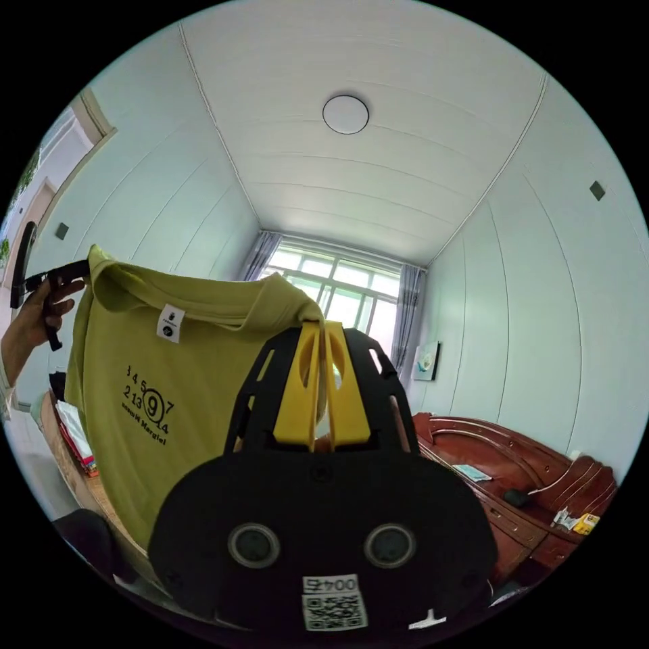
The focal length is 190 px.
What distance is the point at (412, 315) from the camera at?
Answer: It's 2959 millimetres away.
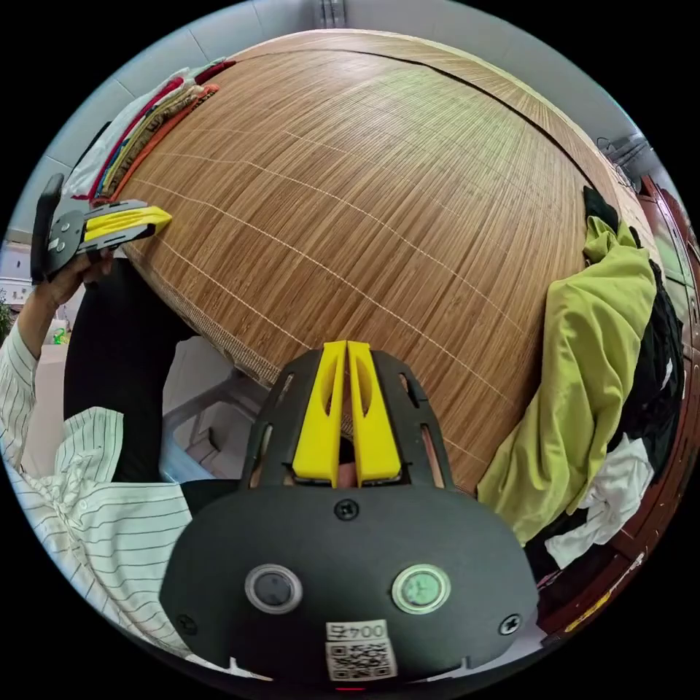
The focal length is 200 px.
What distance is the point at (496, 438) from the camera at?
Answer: It's 170 millimetres away.
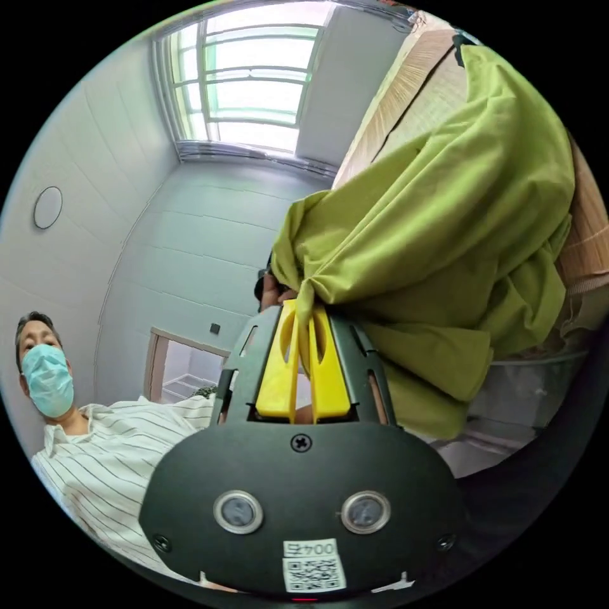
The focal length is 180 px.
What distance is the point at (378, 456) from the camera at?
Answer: It's 40 millimetres away.
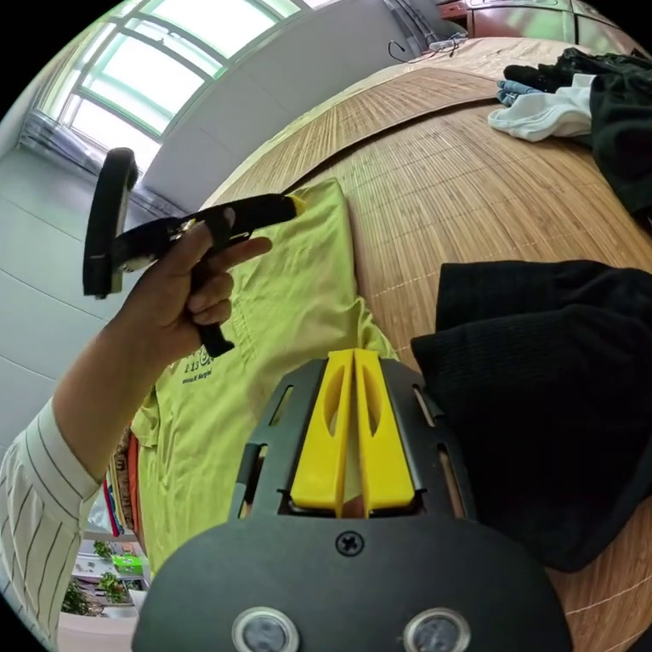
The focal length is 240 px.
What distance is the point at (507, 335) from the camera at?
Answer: It's 70 millimetres away.
